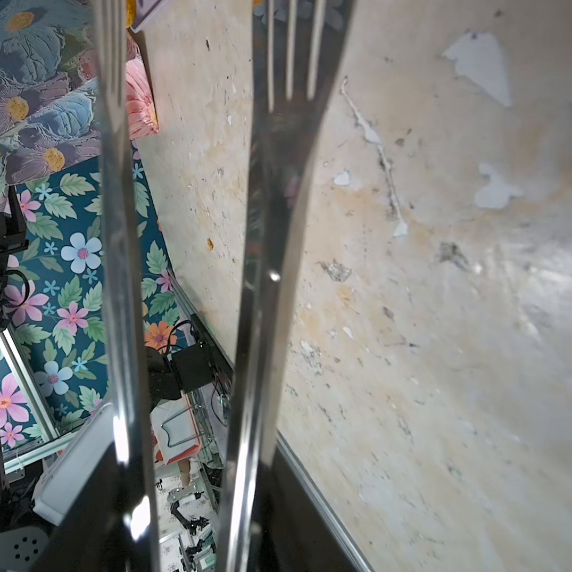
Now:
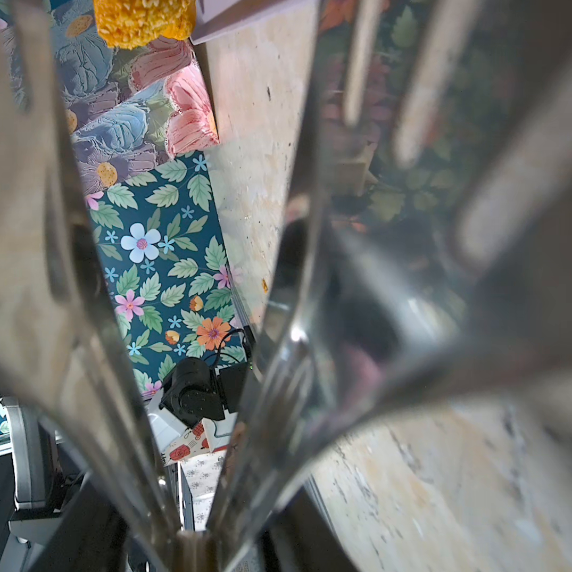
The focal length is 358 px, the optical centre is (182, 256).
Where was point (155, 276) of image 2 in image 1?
[97, 285]
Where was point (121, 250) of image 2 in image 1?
[62, 262]
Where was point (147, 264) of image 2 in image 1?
[89, 273]
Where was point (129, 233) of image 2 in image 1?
[69, 243]
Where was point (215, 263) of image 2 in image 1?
[157, 267]
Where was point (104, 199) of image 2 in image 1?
[41, 210]
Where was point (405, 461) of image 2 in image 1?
[333, 278]
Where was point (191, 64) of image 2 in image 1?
[135, 57]
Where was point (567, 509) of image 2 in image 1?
[415, 187]
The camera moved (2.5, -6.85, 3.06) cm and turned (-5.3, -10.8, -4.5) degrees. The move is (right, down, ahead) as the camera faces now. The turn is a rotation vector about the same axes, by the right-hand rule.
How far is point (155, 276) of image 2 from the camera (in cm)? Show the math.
Same point in image 1: (97, 285)
Lens distortion: small
Without the rotation = (97, 285) rotated by (5.3, 10.8, 4.5) degrees = (165, 247)
Shift in y = 247 - 276 = -29 px
Pixels from centre = 247 - 256 = -9 px
Depth = (focal length * move down - pixels from centre * move ahead) / shift = (358 * (-6.85) - (-9) * 3.06) / (-29) = (-2452.3 - (-27.54)) / (-29) = -2424.76 / (-29) = 83.6 cm
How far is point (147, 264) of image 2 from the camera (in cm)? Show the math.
Same point in image 1: (89, 273)
Lens distortion: small
Without the rotation = (89, 273) rotated by (5.3, 10.8, 4.5) degrees = (159, 235)
Shift in y = 235 - 264 = -29 px
Pixels from centre = 235 - 256 = -21 px
Depth = (focal length * move down - pixels from centre * move ahead) / shift = (358 * (-6.85) - (-21) * 3.06) / (-29) = (-2452.3 - (-64.26)) / (-29) = -2388.04 / (-29) = 82.3 cm
